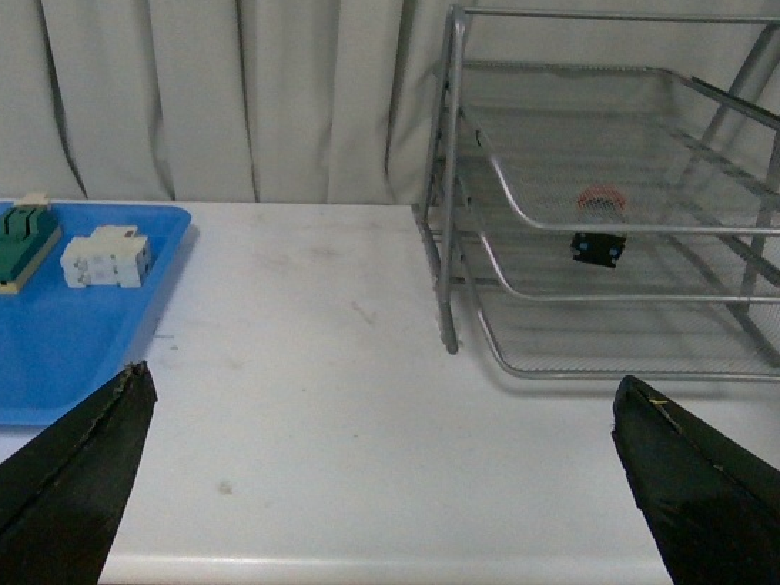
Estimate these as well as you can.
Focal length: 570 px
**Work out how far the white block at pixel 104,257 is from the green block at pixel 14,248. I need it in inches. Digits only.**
4

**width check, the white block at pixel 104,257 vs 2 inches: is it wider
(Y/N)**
Y

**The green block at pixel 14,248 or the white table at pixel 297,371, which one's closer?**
white table

